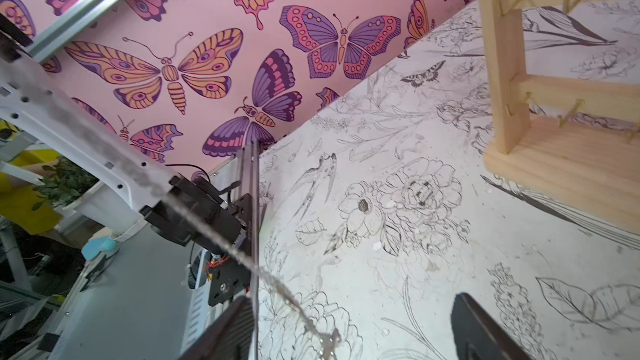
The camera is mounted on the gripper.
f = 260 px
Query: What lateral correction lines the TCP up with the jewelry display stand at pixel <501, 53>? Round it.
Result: Looks like 13 centimeters to the right.
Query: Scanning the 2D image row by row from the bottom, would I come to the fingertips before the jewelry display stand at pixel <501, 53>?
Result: Yes.
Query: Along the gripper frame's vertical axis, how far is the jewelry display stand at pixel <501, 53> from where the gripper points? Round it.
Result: Move 6 centimeters up.
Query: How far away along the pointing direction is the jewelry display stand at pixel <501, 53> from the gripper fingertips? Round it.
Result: 19 centimeters along the approach axis.
